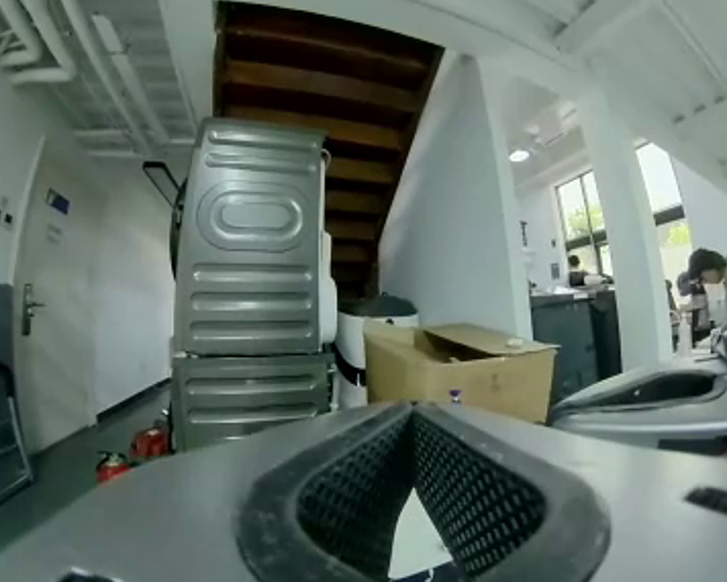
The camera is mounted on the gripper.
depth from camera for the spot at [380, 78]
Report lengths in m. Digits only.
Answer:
1.57
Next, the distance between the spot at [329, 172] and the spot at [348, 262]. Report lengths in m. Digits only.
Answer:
0.88
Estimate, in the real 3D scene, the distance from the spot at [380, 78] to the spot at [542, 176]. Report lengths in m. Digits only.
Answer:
6.16
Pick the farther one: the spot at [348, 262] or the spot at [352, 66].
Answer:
spot at [348, 262]
